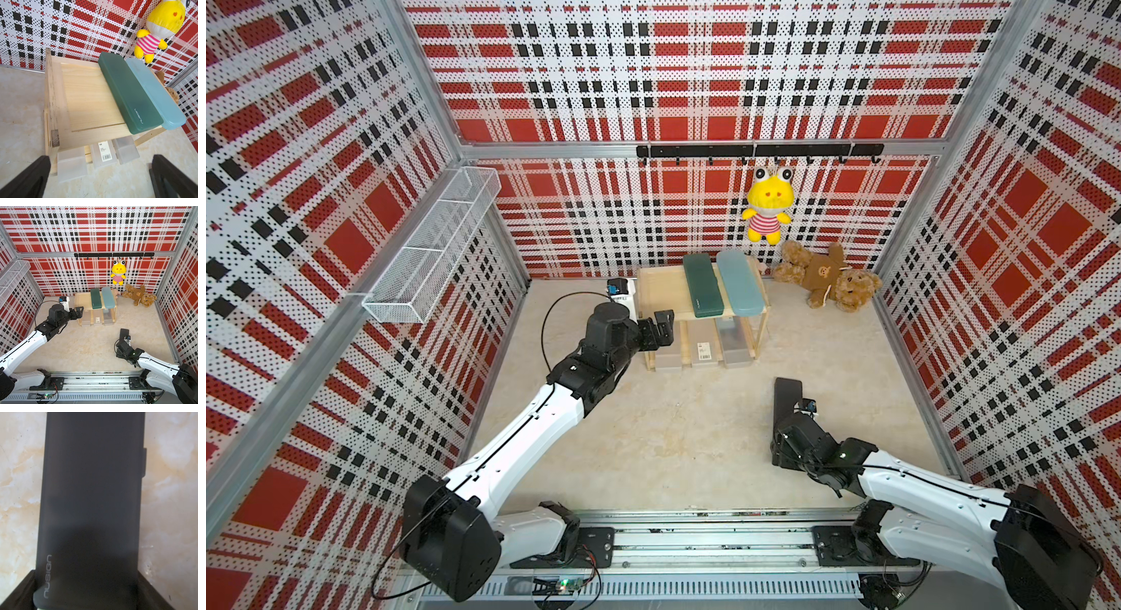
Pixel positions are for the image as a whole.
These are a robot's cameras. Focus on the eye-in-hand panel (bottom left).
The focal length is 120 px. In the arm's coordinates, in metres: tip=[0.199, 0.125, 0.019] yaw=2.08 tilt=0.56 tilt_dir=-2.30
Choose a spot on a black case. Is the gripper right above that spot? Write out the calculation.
Black case: pixel (93, 497)
Going straight down, the gripper lands at: (85, 571)
Gap right in the picture: about 0.010 m
Gap up in the picture: about 0.057 m
Picture right, in the arm's axes = (cos(yaw), sin(yaw)) = (cos(2.08), sin(2.08)) = (-0.487, 0.873)
Picture up, in the arm's axes = (-sin(yaw), cos(yaw)) = (-0.873, -0.487)
Move = gap right * picture right + gap up * picture up = 0.010 * (-0.487, 0.873) + 0.057 * (-0.873, -0.487) = (-0.055, -0.019) m
New position = tip + move = (0.199, 0.125) + (-0.055, -0.019) = (0.144, 0.106) m
Length of the move = sqrt((-0.055)^2 + (-0.019)^2) = 0.058 m
Lined up (within 0.02 m)? 0.058 >= 0.02, so no
